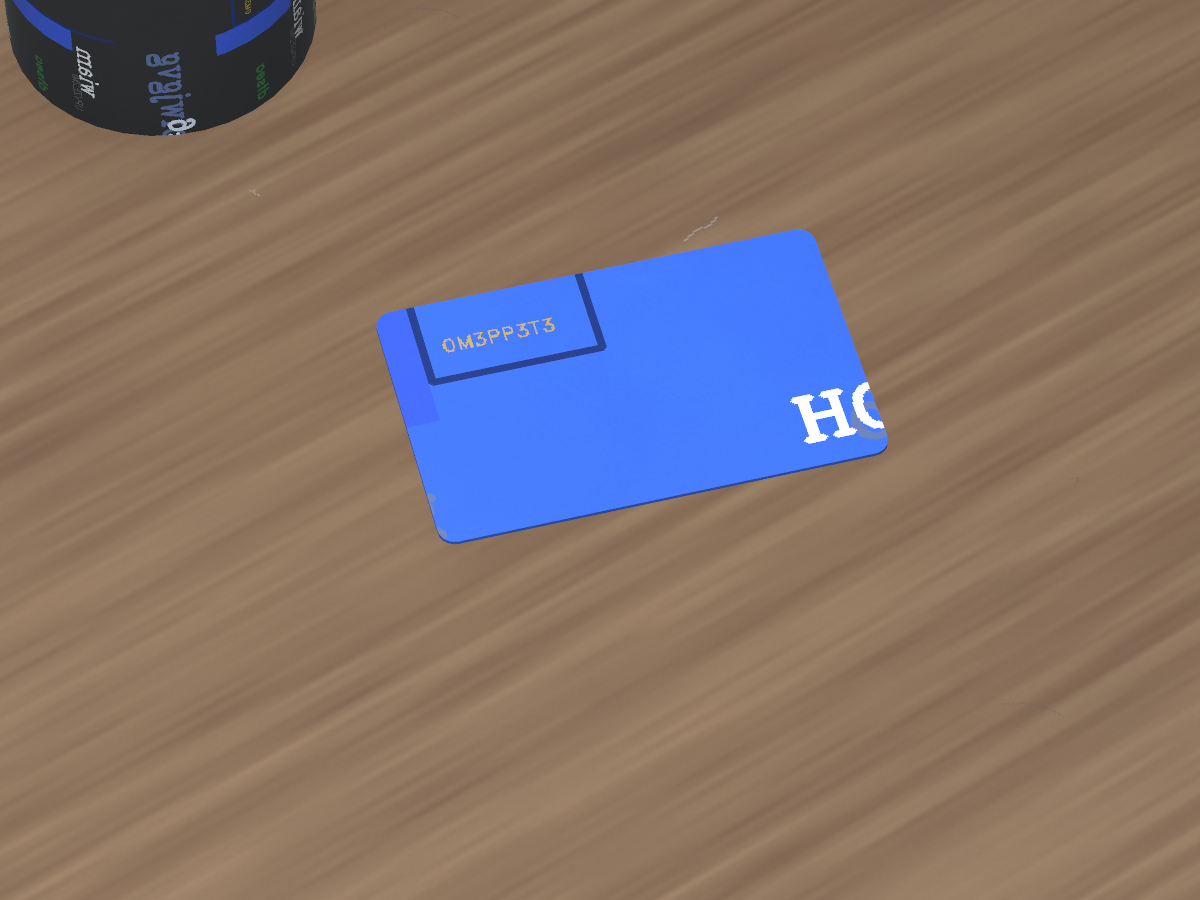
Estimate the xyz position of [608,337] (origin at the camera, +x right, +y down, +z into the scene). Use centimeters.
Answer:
(0.2, -2.1, 95.0)

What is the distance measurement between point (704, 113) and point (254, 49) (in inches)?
3.53

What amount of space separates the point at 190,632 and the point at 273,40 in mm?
123

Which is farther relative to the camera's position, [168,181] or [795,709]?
[168,181]

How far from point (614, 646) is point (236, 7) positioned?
14.2 centimetres

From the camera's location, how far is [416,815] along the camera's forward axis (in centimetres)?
89.0

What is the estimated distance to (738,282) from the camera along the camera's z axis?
3.143 ft

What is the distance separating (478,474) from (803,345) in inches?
2.67

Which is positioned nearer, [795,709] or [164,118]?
[795,709]

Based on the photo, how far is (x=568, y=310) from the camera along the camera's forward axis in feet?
3.129

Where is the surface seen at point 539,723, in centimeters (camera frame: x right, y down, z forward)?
(-1.1, 4.9, 90.1)

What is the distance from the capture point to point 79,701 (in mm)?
903

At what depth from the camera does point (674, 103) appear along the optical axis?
0.984 meters

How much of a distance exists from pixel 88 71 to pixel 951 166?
16.7 centimetres

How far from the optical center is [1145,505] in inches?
36.64

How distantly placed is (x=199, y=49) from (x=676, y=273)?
10.0cm

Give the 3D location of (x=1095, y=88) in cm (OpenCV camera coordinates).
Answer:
(9.7, -7.1, 98.8)

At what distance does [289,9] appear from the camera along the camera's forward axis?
0.963 meters

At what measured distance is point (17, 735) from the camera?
89.8 centimetres

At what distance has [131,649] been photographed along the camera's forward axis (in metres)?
0.909
